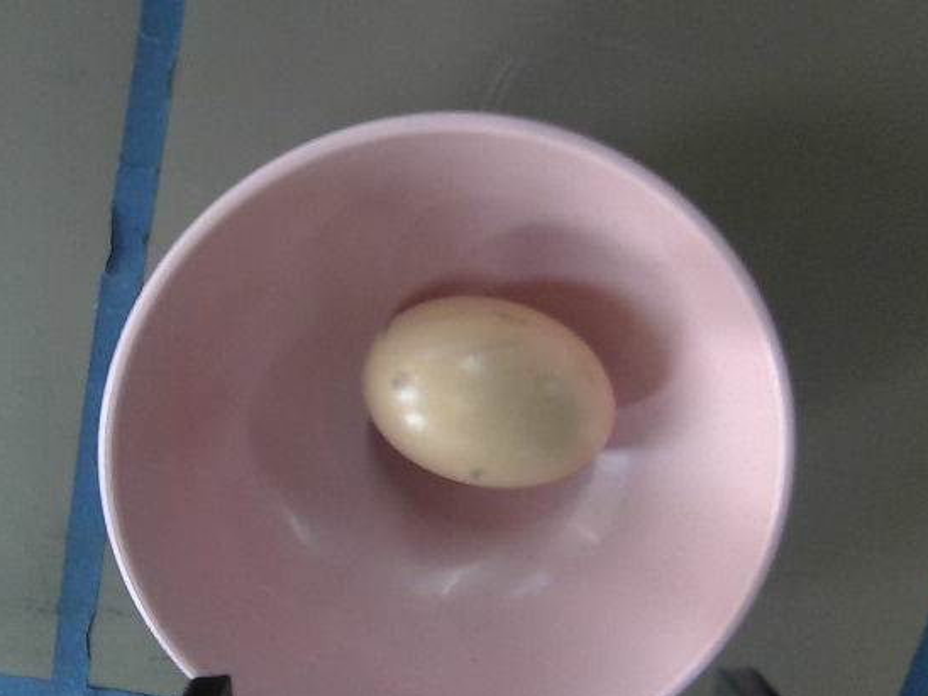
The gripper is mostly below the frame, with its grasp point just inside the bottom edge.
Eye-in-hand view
gripper-frame in-plane fingertip move to the egg at 490,390 - right 0.01m, up 0.06m
